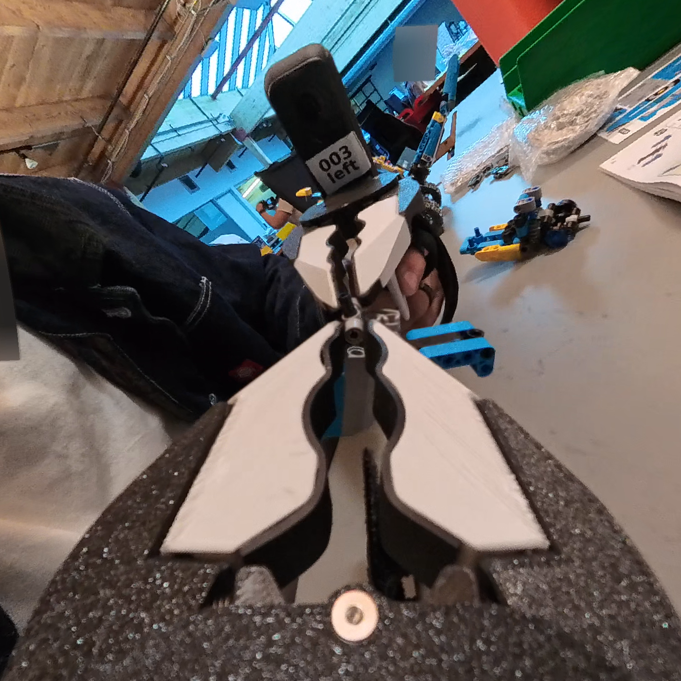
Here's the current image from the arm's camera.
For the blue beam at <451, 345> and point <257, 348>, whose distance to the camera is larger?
point <257, 348>
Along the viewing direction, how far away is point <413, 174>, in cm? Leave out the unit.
58.0
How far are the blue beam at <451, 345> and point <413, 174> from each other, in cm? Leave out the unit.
48.7
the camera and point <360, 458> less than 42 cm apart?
Yep.
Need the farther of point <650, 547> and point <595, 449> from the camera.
point <595, 449>
